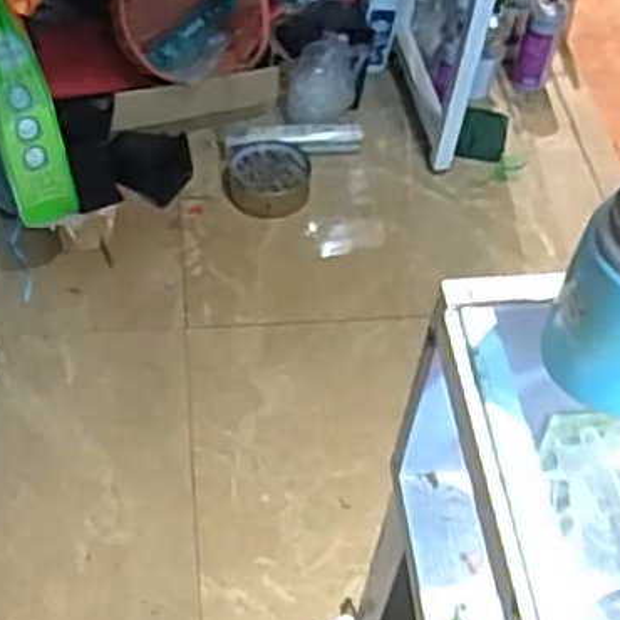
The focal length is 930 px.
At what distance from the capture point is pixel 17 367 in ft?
4.45

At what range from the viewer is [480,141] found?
5.665 feet

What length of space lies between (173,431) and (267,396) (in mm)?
148

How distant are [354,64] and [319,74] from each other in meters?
0.06

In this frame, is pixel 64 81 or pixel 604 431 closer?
pixel 604 431

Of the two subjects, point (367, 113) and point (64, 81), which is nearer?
point (64, 81)

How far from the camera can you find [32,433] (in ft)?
4.23

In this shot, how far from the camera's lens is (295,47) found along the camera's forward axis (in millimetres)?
1743

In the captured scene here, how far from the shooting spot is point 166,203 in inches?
63.39

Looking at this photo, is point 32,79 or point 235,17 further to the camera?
point 235,17

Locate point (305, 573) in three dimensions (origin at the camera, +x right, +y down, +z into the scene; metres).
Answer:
(-0.005, 0.345, 1.200)

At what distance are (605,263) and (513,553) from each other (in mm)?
127

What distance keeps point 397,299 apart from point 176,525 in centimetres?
51.4

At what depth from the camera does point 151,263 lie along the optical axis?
1492mm

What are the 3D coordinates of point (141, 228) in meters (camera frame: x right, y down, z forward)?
(-0.282, -0.134, 1.557)

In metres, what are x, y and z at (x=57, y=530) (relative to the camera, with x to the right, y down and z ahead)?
(-0.338, 0.295, 1.204)

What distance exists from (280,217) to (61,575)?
70.4cm

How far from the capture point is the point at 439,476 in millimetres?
619

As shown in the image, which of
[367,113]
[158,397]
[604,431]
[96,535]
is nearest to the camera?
[604,431]

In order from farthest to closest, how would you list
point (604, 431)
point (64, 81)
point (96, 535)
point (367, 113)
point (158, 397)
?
point (367, 113) > point (64, 81) > point (158, 397) > point (96, 535) > point (604, 431)

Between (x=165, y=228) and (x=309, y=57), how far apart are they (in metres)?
0.40

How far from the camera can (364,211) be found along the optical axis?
1.62m

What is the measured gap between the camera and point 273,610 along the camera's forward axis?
1.17 metres
